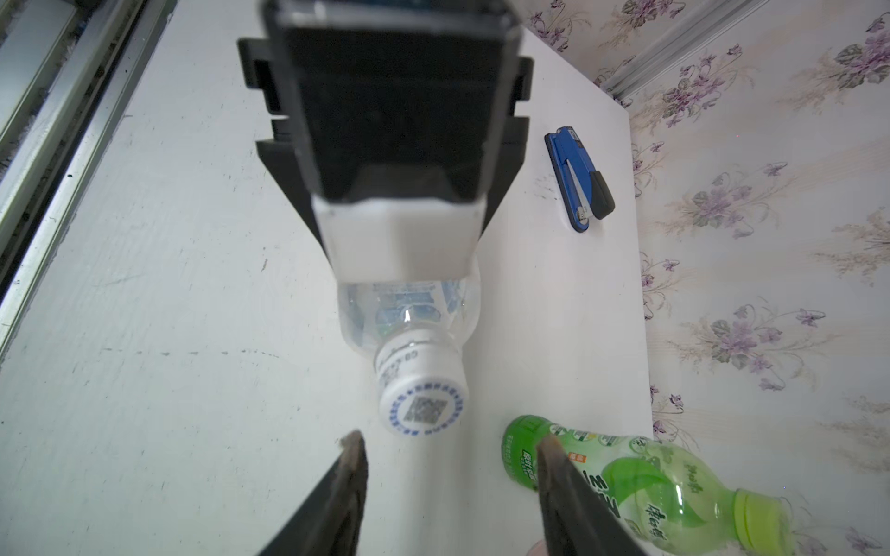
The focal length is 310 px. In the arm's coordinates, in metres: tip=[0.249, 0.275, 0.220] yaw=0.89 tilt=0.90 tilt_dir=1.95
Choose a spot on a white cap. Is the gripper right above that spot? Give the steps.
White cap: at (424, 407)
Spot straight below the gripper: (320, 402)
Error right in the image ~ -0.007 m, after correcting for the viewing angle (in raw pixels, the point is right of the landing spot)
Error up in the image ~ 0.012 m
Image right, in the arm's axes = (cos(yaw), sin(yaw)) = (cos(0.89), sin(0.89)) = (0.629, 0.777)
Image up, in the arm's axes = (-sin(yaw), cos(yaw)) = (-0.777, 0.629)
Move = error right * image right + error up * image up = -0.007 * (0.629, 0.777) + 0.012 * (-0.777, 0.629) = (-0.014, 0.002) m
Goal = tip + move = (0.249, 0.275) + (-0.014, 0.002) = (0.235, 0.277) m
Length of the move = sqrt((-0.014)**2 + 0.002**2) = 0.014 m
Lined up (within 0.02 m)? 0.014 < 0.02, so yes
